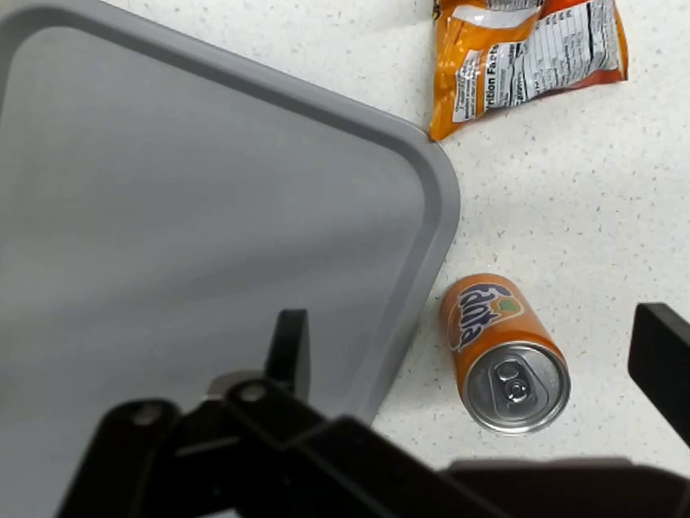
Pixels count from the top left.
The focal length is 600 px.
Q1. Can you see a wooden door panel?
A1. no

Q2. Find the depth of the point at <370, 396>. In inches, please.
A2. The image puts the point at <370, 396> at a depth of 16 inches.

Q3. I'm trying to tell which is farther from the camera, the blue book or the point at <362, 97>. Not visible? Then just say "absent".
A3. absent

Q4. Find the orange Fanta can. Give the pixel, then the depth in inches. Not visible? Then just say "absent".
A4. <497, 328>, 12 inches

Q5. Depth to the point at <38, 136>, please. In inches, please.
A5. By my estimate, the point at <38, 136> is 15 inches from the camera.

